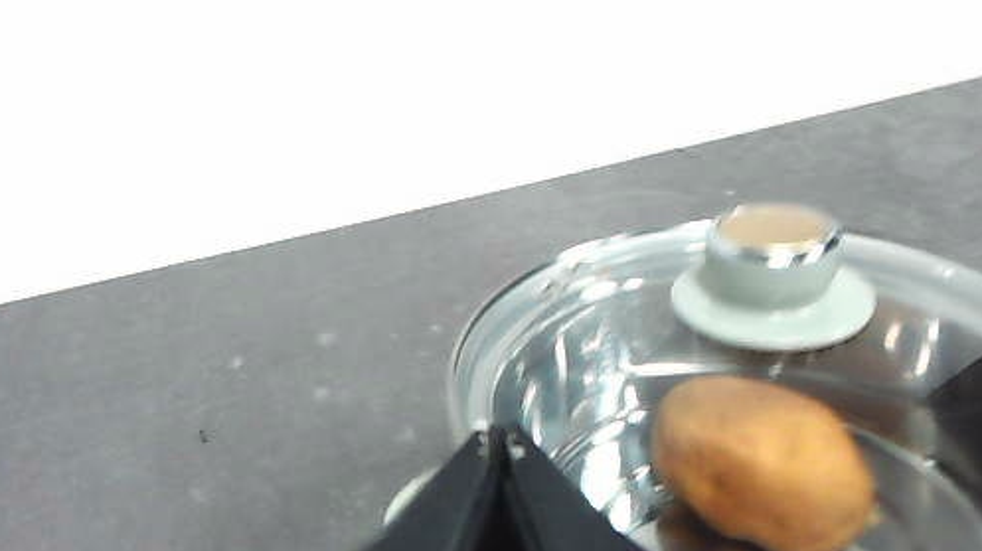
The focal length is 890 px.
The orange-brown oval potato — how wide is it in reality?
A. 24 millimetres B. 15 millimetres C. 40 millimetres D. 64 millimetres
D. 64 millimetres
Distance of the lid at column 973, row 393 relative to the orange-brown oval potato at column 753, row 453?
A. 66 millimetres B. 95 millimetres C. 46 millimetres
B. 95 millimetres
